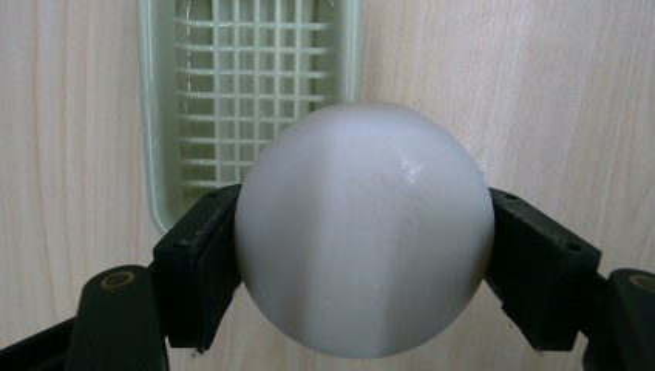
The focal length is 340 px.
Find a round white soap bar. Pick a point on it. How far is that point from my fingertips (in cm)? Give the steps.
Where the fingertips would meet: pixel (358, 204), depth ≈ 11.2 cm
Round white soap bar: pixel (365, 228), depth ≈ 7.3 cm
Forward = object depth - fingertip depth = 7.3 - 11.2 = -3.9 cm
Right of the fingertips ≈ -0.2 cm
Down from the fingertips ≈ 0.3 cm
Straight-line distance = √(forward² + right² + down²) = √((-3.9)² + (-0.2)² + 0.3²) = 3.9 cm
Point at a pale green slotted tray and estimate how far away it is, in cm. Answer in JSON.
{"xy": [251, 61], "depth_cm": 14.2}
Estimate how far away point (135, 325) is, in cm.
5.4
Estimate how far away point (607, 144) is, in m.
0.16
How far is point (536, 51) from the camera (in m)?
0.15
